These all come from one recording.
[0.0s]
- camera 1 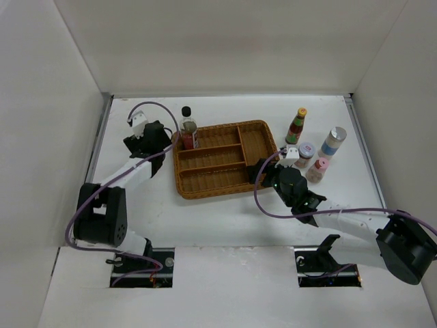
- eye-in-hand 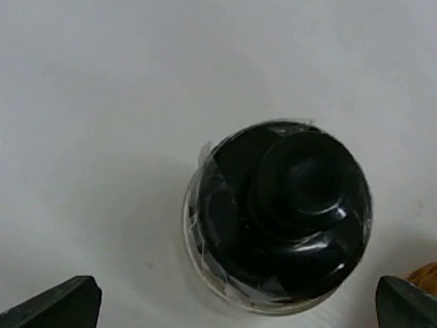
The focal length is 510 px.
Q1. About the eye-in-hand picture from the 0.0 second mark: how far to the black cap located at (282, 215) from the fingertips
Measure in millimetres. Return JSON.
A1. {"result_mm": 31}

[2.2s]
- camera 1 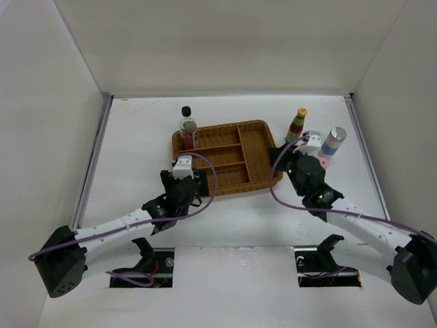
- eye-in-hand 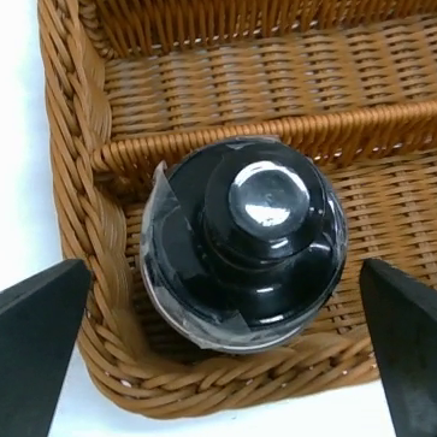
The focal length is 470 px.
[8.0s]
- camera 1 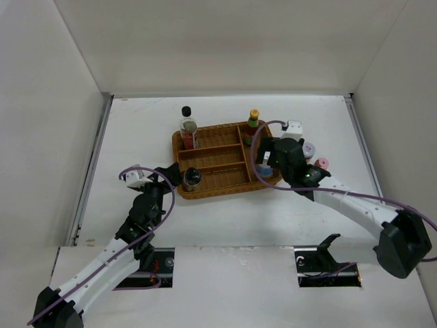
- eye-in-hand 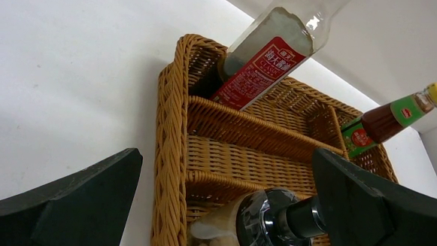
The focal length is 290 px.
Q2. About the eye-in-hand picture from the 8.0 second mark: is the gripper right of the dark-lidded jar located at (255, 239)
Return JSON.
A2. {"result": false}

